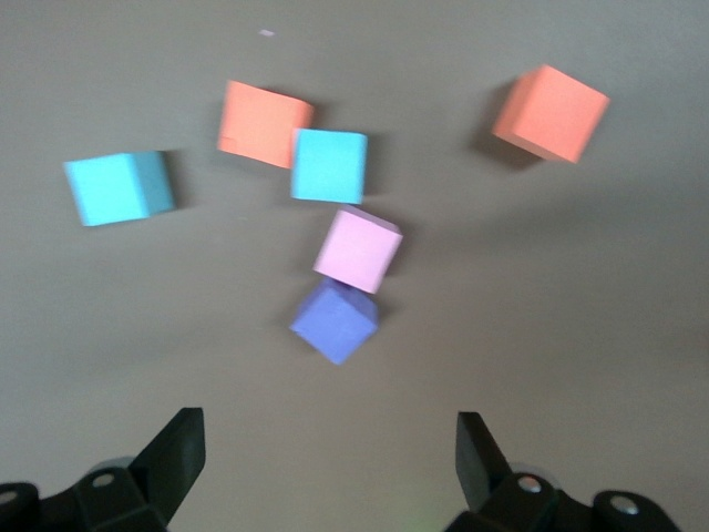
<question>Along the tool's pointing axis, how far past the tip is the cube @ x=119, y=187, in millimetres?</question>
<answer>235</answer>
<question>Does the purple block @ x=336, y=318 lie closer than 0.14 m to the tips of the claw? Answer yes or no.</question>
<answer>no</answer>
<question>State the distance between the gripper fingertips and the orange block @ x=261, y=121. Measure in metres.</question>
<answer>0.294</answer>
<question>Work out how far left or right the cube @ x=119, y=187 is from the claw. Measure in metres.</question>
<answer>0.208 left</answer>
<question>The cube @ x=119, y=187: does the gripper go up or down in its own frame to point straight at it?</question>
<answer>up</answer>
